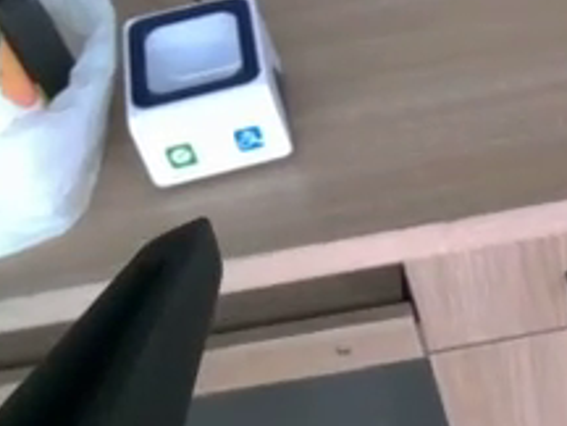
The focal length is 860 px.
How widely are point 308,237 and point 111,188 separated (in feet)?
0.514

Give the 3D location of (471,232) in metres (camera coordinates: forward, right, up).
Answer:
(0.541, 0.120, -0.012)

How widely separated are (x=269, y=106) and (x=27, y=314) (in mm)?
205

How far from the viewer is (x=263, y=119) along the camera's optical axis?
1.953ft

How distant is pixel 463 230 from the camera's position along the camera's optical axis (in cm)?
54.2

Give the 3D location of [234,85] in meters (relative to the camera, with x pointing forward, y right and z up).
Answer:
(0.588, -0.028, 0.082)

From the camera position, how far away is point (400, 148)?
59.8cm

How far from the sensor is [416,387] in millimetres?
1249

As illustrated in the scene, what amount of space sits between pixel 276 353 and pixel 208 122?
7.01 inches

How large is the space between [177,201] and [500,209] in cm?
22.1

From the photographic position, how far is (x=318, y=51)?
2.275 ft

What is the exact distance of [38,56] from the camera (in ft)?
2.208

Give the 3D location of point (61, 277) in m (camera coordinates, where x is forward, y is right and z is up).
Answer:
(0.593, -0.137, -0.043)

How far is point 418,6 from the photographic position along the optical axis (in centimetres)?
70.6

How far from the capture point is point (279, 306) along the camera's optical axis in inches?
25.54

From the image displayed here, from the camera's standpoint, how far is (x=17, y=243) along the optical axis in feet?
2.014
